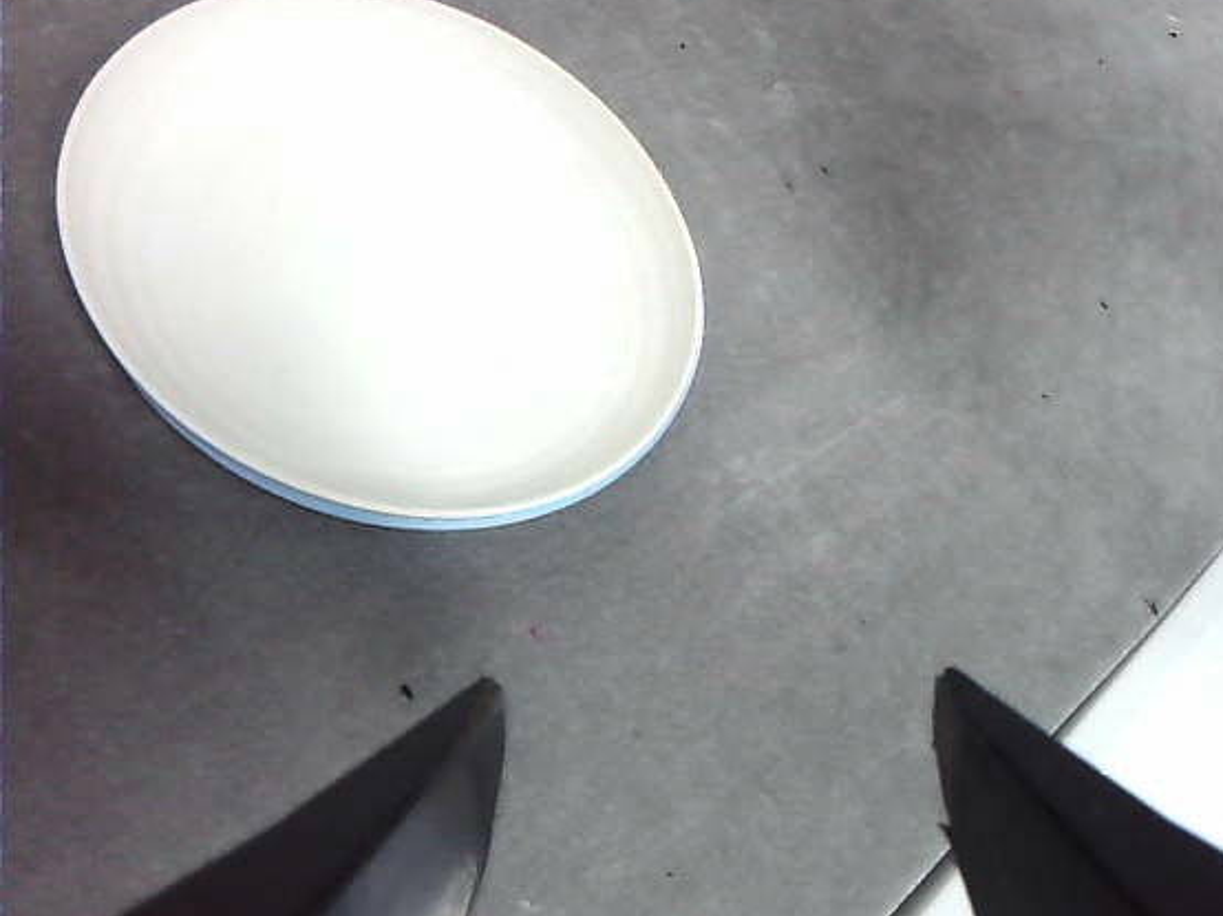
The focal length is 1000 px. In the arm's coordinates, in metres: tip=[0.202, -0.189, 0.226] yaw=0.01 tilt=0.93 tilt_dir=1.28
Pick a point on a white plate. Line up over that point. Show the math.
White plate: pixel (378, 241)
Going straight down, the gripper lands at: (464, 896)
Offset right in the image ≈ -0.059 m
Offset up in the image ≈ 0.211 m
Image right, in the arm's axes = (cos(yaw), sin(yaw)) = (cos(0.01), sin(0.01)) = (1.000, 0.010)
Image up, in the arm's axes = (-sin(yaw), cos(yaw)) = (-0.010, 1.000)
Move = offset right × image right + offset up × image up = -0.059 × (1.000, 0.010) + 0.211 × (-0.010, 1.000) = (-0.061, 0.210) m
Target = tip + move = (0.202, -0.189) + (-0.061, 0.210) = (0.141, 0.021) m
Distance to move = √((-0.061)² + 0.210²) = 0.219 m
Lined up to begin with (within 0.02 m)? 0.219 ≥ 0.02, so no
